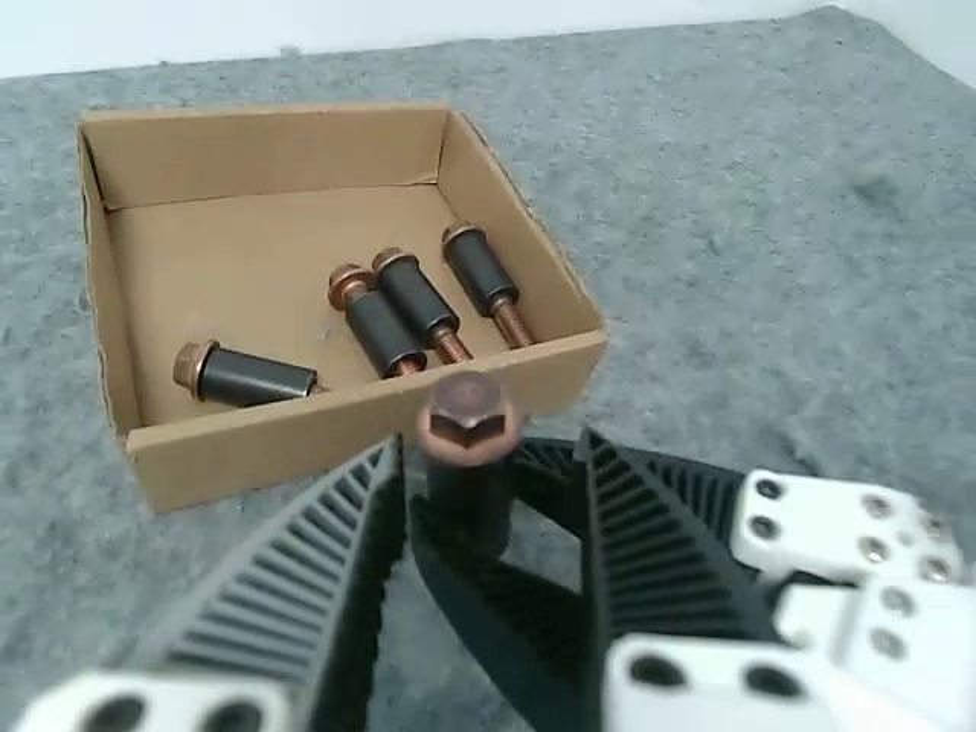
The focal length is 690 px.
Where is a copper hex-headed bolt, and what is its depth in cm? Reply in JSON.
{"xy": [476, 266], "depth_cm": 28.4}
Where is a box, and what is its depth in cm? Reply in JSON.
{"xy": [224, 212], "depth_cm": 29.6}
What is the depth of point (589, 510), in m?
0.107
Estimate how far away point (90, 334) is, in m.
0.248
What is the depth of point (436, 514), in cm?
14.0
